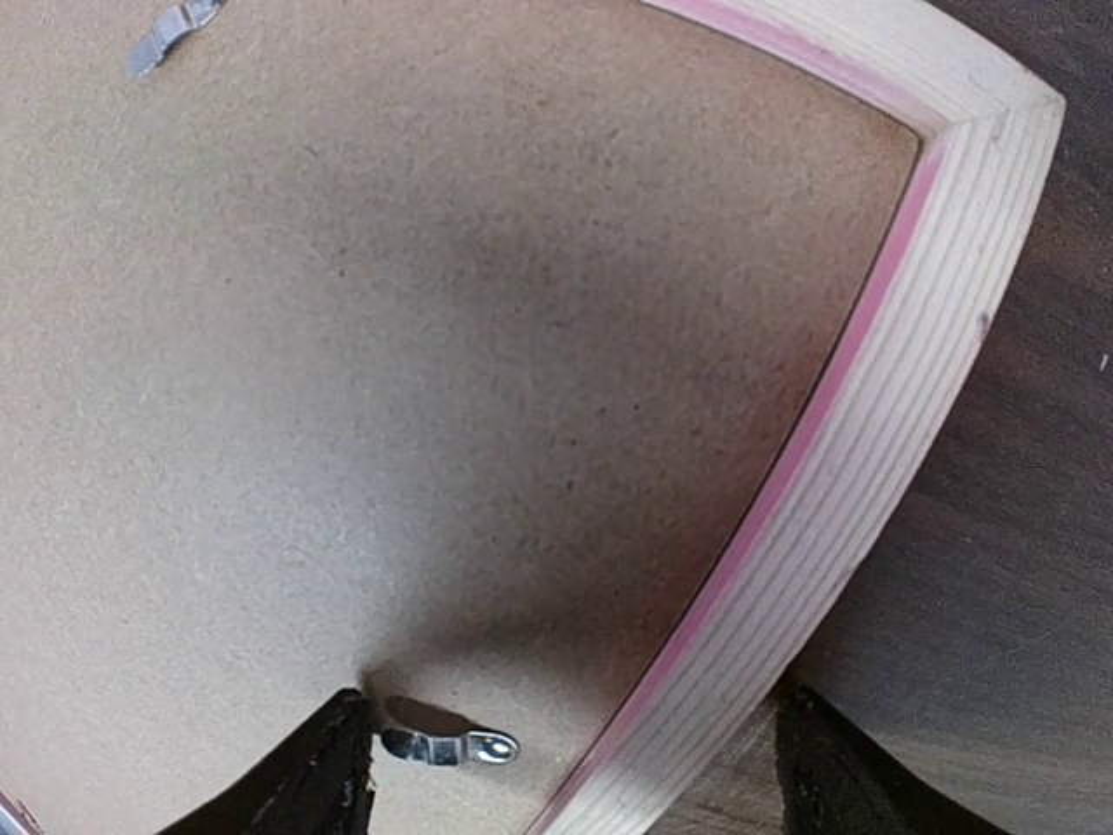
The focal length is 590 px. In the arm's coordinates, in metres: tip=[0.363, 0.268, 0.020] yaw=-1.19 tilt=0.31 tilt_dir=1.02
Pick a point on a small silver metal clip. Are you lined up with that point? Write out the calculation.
Small silver metal clip: at (152, 44)
Going straight down, the gripper lands at: (574, 729)
Error right in the image ≈ -0.071 m
Error up in the image ≈ 0.123 m
Image right, in the arm's axes = (cos(yaw), sin(yaw)) = (cos(-1.19), sin(-1.19)) = (0.372, -0.928)
Image up, in the arm's axes = (-sin(yaw), cos(yaw)) = (0.928, 0.372)
Move = error right * image right + error up * image up = -0.071 * (0.372, -0.928) + 0.123 * (0.928, 0.372) = (0.088, 0.112) m
Goal = tip + move = (0.363, 0.268) + (0.088, 0.112) = (0.451, 0.380) m
Length of the move = sqrt(0.088^2 + 0.112^2) = 0.142 m
Lined up (within 0.02 m)? 0.142 >= 0.02, so no
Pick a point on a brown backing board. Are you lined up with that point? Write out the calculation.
Brown backing board: at (419, 329)
Going straight down, the gripper lands at: (574, 729)
Error right in the image ≈ -0.019 m
Error up in the image ≈ 0.068 m
Image right, in the arm's axes = (cos(yaw), sin(yaw)) = (cos(-1.19), sin(-1.19)) = (0.372, -0.928)
Image up, in the arm's axes = (-sin(yaw), cos(yaw)) = (0.928, 0.372)
Move = error right * image right + error up * image up = -0.019 * (0.372, -0.928) + 0.068 * (0.928, 0.372) = (0.056, 0.043) m
Goal = tip + move = (0.363, 0.268) + (0.056, 0.043) = (0.419, 0.311) m
Length of the move = sqrt(0.056^2 + 0.043^2) = 0.071 m
Lined up (within 0.02 m)? 0.071 >= 0.02, so no
